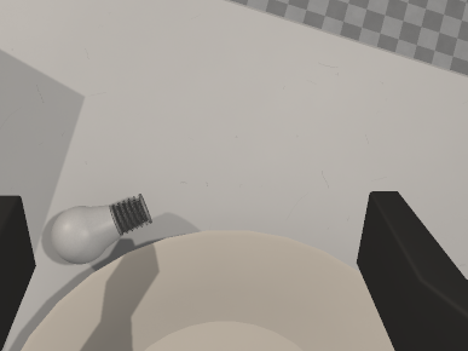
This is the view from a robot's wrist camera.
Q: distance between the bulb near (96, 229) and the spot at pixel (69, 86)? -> approx. 80 millimetres
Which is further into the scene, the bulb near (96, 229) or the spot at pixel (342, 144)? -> the spot at pixel (342, 144)
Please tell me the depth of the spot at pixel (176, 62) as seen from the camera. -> approx. 263 millimetres
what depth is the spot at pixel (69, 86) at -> approx. 253 millimetres
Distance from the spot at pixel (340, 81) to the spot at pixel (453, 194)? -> approx. 90 millimetres
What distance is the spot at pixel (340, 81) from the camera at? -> approx. 278 millimetres
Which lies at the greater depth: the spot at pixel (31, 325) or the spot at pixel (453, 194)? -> the spot at pixel (453, 194)
